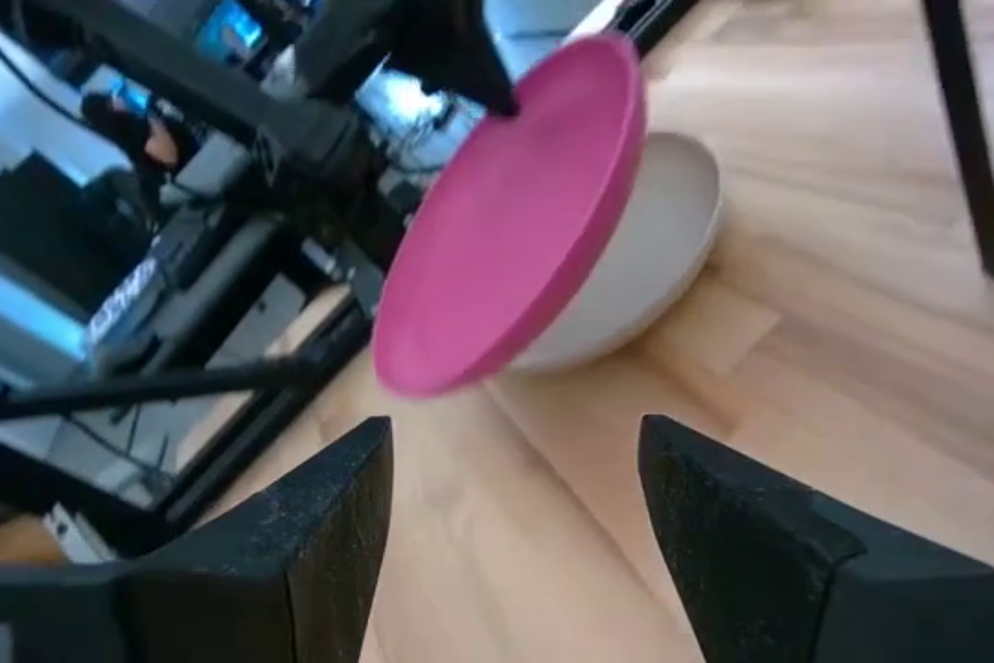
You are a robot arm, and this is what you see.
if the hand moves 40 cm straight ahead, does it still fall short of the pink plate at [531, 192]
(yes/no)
No.
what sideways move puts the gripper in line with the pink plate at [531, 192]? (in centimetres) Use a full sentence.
Lining my fingers up with the pink plate at [531, 192] takes a sideways move of 2.3 cm right.
